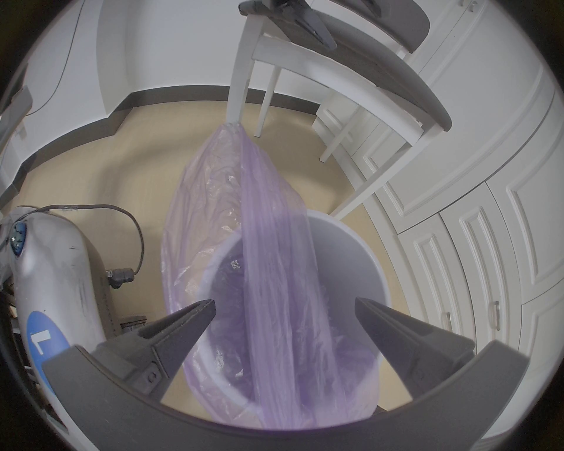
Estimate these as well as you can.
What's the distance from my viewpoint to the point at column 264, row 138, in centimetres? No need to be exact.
Its depth is about 63 centimetres.
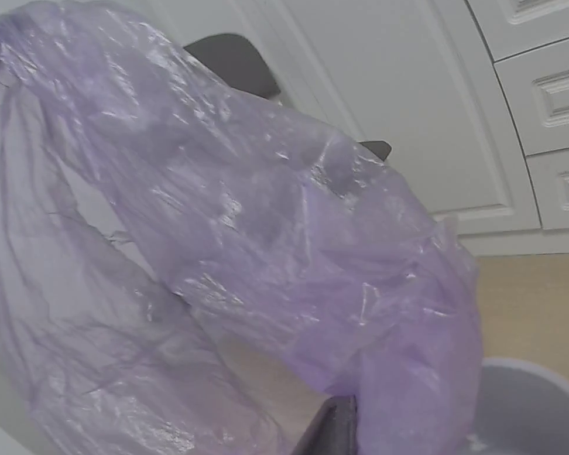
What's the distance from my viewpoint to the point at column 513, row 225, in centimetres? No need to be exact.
Its depth is about 54 centimetres.
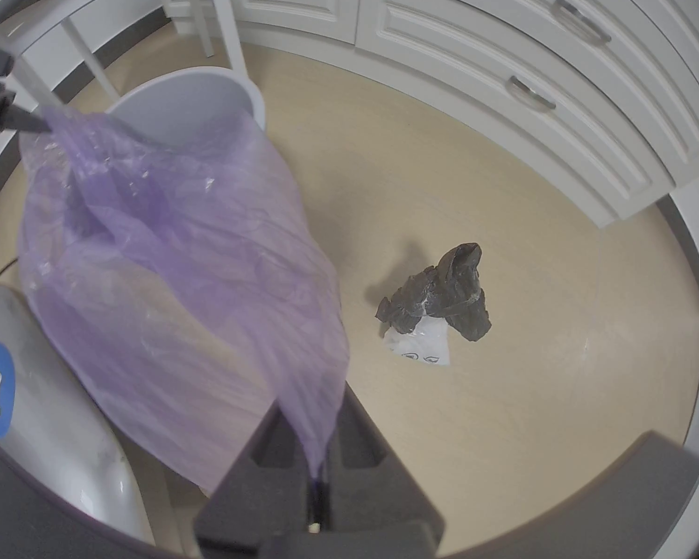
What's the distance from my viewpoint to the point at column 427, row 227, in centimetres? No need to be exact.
Its depth is about 43 centimetres.
